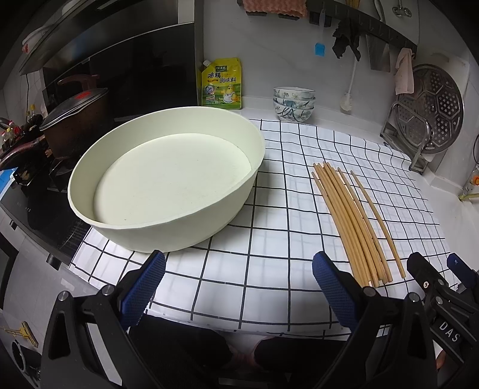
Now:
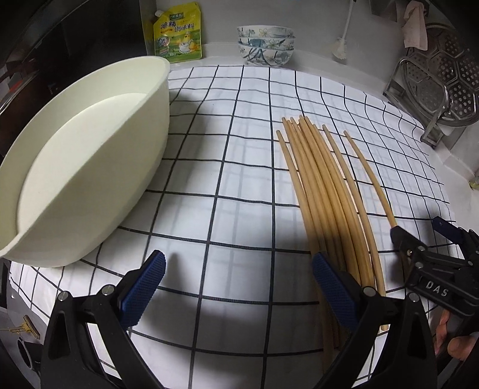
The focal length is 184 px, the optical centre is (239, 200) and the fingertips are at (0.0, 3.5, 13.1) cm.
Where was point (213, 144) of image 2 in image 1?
[277, 179]
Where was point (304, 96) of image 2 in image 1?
[324, 146]
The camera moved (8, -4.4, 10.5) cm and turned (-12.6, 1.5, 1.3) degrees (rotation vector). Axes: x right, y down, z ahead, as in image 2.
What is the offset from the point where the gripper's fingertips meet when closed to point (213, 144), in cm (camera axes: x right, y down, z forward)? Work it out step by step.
Same point in image 1: (277, 179)
Lens distortion: small
Corrected for the turn = (277, 179) rotated by (12.6, -1.5, -1.3) degrees = (273, 136)
Shift in x = 273 - 213 = 60 px
Pixels from centre = 273 - 239 = 34 px
Depth = (focal length * move right - pixels from centre * move ahead) / shift = (184 * 8 - 34 * 10.5) / 60 = (1472 - 357) / 60 = 1115 / 60 = 18.6 cm
Right of the camera: about -2.7 cm
Down from the camera: about -6.0 cm
Offset = (right, down, depth) - fingertips = (-2.7, -6.0, 18.6) - (0.0, 3.5, 13.1) = (-2.7, -9.5, 5.5) cm
Between the fingers? no
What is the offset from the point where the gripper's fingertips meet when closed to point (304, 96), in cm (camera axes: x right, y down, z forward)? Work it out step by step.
Same point in image 1: (324, 146)
Lens distortion: too large to triangulate
Depth by eye: about 25.4 cm
Right of the camera: about 10.8 cm
Down from the camera: about -17.3 cm
Offset = (right, down, depth) - fingertips = (10.8, -17.3, 25.4) - (0.0, 3.5, 13.1) = (10.8, -20.8, 12.3) cm
Between the fingers? no
